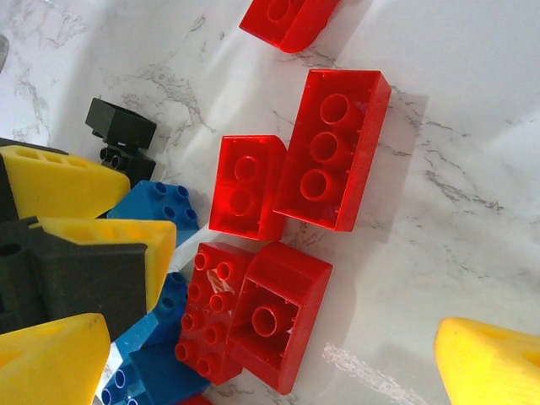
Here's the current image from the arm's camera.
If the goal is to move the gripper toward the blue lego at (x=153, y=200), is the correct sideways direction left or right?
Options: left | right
left
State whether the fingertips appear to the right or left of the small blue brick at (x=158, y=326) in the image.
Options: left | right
right
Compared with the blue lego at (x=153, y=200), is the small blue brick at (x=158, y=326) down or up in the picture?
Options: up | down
down
